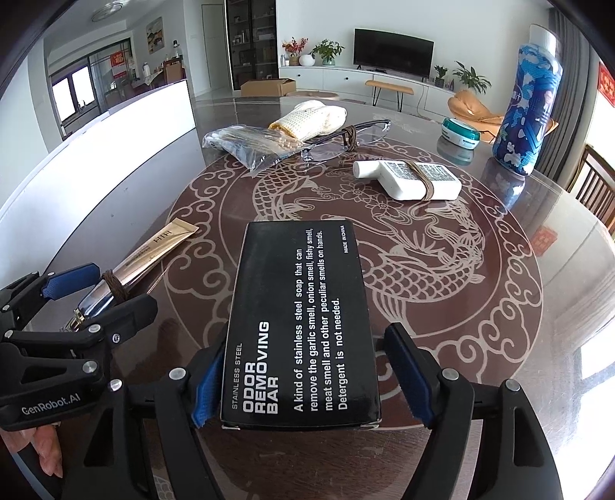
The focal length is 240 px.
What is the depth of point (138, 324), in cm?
8.9
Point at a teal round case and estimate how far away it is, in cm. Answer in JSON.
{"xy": [461, 130], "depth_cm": 29.0}
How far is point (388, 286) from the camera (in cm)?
14.3
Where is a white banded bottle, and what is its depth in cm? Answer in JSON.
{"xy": [408, 179], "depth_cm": 18.6}
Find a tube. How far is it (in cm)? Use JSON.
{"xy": [154, 254], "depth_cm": 14.6}
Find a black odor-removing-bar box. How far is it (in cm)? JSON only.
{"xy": [300, 319], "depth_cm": 9.7}
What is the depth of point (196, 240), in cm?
16.7
